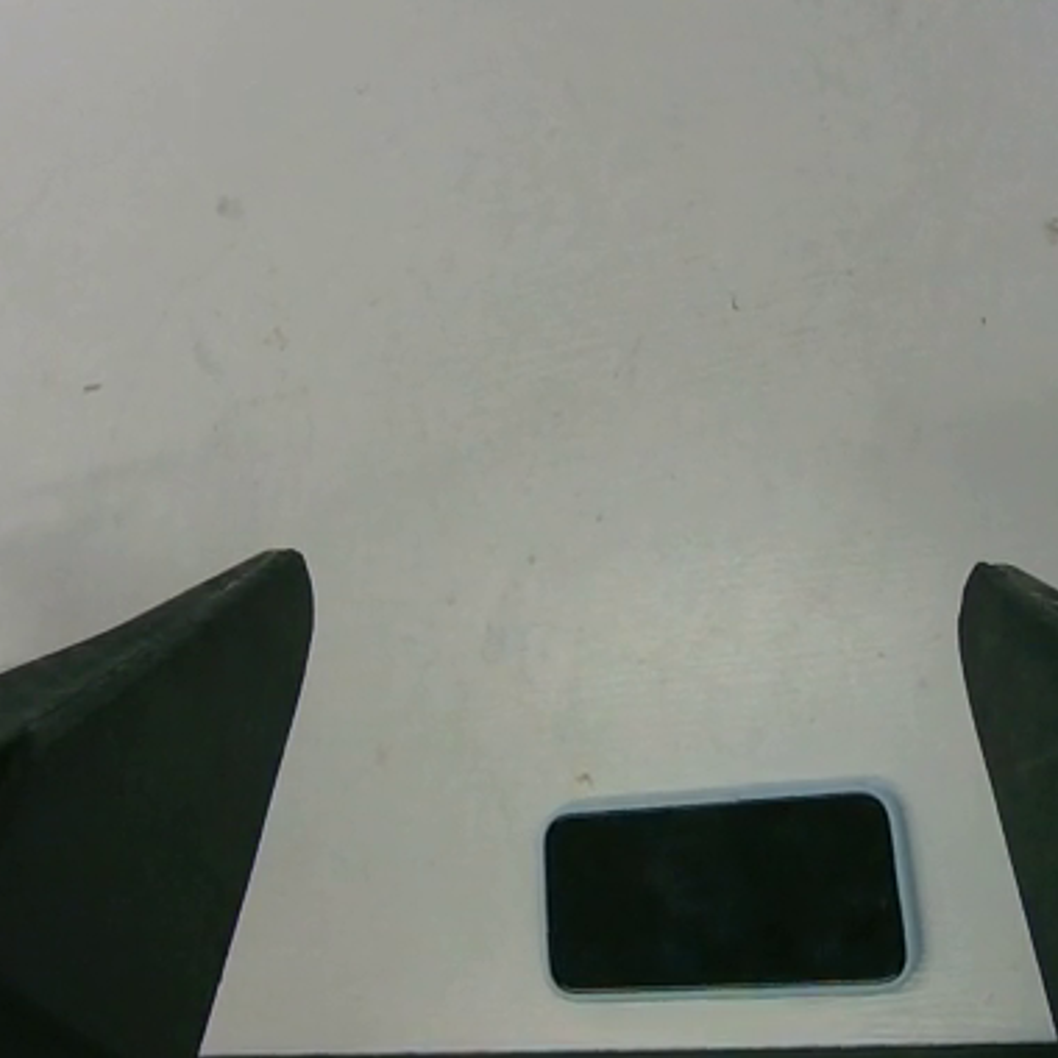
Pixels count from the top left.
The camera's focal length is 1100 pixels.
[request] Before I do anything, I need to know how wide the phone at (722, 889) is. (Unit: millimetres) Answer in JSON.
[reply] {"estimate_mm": 73}
